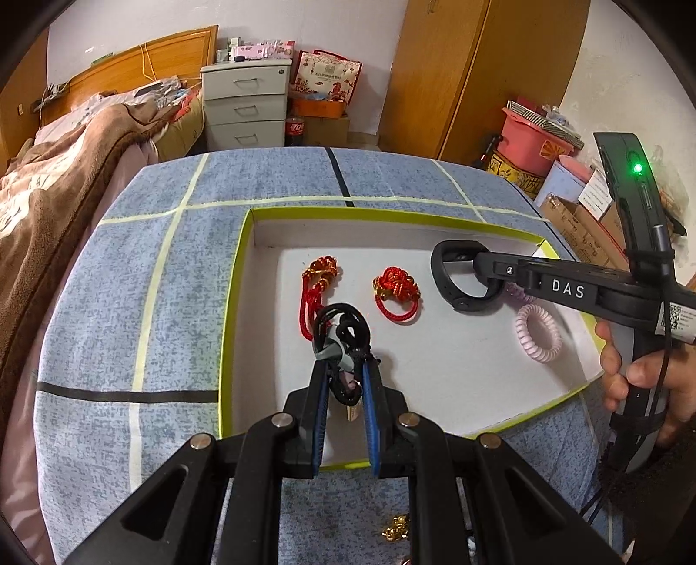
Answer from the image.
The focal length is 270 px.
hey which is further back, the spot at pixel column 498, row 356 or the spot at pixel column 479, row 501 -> the spot at pixel column 498, row 356
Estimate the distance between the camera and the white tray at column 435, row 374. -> 14.5 cm
